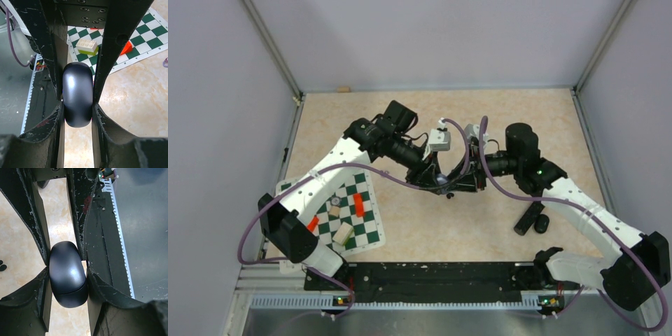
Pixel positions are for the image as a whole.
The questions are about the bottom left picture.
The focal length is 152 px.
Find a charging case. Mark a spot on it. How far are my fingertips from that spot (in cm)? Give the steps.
Where the fingertips would meet: at (68, 271), depth ≈ 14.9 cm
Charging case: at (68, 273), depth ≈ 10.7 cm
Ahead = object depth - fingertip depth = 10.7 - 14.9 = -4.2 cm
Right of the fingertips ≈ -0.1 cm
Down from the fingertips ≈ -0.4 cm
Straight-line distance = √(ahead² + right² + down²) = √((-4.2)² + (-0.1)² + (-0.4)²) = 4.2 cm
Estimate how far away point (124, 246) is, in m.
0.463
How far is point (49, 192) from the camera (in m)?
0.428
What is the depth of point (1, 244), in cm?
36.8
